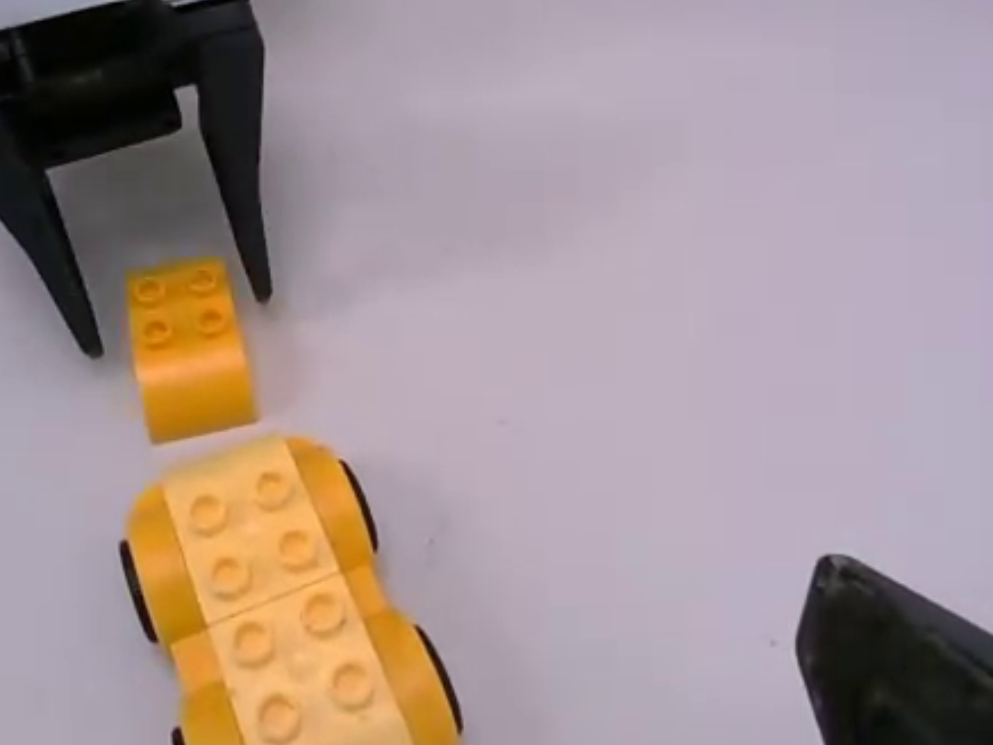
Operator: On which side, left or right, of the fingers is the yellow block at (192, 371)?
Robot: left
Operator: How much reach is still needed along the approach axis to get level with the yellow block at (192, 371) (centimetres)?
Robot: 14.7 cm
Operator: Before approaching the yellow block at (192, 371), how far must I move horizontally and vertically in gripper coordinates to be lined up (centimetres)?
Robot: 5.0 cm left, 6.0 cm down
